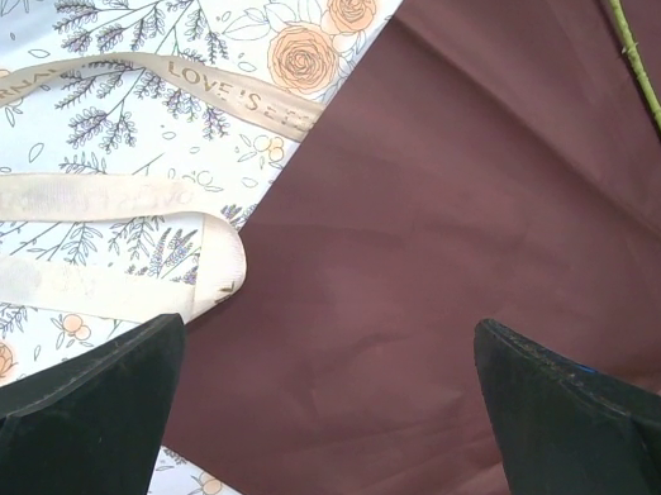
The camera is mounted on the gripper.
Input: How far is the point at (423,85) away from the point at (277,205) (centimetres)?
Output: Around 10.8 cm.
Input: How far is the point at (128,87) away from the point at (603,332) (centimetres)?
Output: Around 31.4 cm.
Input: How far is the point at (144,458) away from the point at (236,485) (centimetres)?
Output: Around 18.2 cm.
Input: Determine whether the point at (128,87) is positioned farther from the camera than the point at (603,332). Answer yes or no.
Output: No.
Input: Please report the distance between the lens and the point at (236,485). Use centimetres.
Output: Around 27.9 cm.
